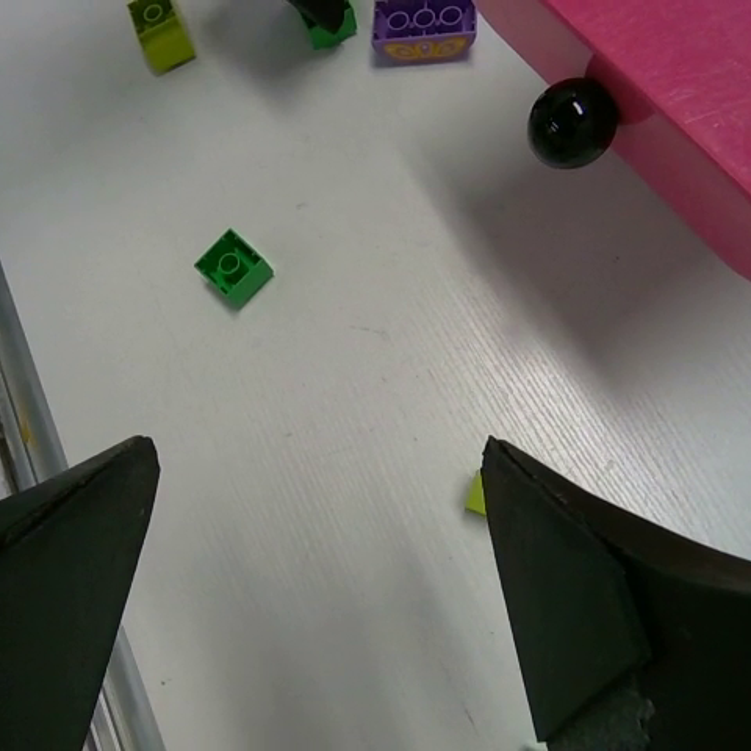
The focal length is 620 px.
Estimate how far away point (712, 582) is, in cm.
6.6
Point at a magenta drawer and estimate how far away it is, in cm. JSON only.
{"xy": [725, 86], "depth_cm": 20.2}
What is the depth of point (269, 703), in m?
0.320
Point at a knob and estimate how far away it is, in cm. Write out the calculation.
Location: (574, 116)
Edge pixels: (548, 88), (595, 158)
Size in pixels = sqrt((595 - 548)^2 + (158 - 88)^2) = 84 px
True size: about 3.1 cm
Distance from the camera = focal length * true size / size in pixels = 620 * 3.1 / 84 = 22.9 cm
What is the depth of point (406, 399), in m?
0.342
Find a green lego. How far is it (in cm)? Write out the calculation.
Location: (230, 265)
Edge pixels: (211, 246), (255, 291)
Size in pixels = sqrt((255 - 211)^2 + (291 - 246)^2) = 63 px
True size: about 3.8 cm
Distance from the camera = focal length * true size / size in pixels = 620 * 3.8 / 63 = 37.4 cm
